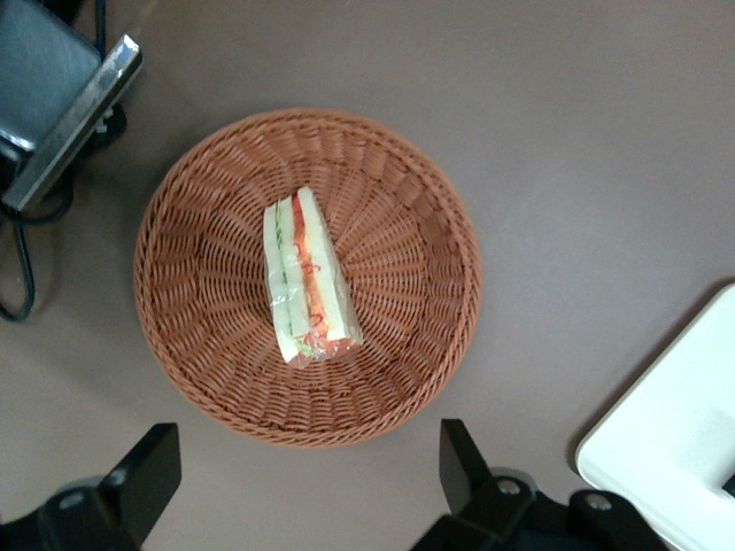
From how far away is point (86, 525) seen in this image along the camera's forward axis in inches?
3.52

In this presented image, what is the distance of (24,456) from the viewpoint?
45.8 cm

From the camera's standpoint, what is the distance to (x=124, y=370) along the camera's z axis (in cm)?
44.3

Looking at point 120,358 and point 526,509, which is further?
point 120,358

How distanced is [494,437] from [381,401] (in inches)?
5.56

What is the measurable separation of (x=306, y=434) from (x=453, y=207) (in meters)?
0.239

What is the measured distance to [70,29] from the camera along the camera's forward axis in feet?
1.151

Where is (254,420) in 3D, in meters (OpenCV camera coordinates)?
(-0.106, 0.127, 0.406)

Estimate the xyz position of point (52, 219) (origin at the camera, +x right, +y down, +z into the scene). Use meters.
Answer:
(-0.289, -0.056, 0.401)

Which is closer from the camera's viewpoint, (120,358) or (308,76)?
(308,76)

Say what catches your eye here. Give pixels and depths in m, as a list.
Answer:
- sandwich (306, 277): 0.332 m
- basket (207, 183): 0.377 m

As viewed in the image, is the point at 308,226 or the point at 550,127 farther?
the point at 550,127

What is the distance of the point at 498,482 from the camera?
0.354ft

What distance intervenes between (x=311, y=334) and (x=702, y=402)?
0.428 meters

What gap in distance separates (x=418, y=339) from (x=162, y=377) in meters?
0.259

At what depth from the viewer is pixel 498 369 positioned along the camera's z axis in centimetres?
45.3

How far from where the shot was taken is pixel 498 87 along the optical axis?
0.401m

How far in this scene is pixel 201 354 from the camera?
0.412 meters
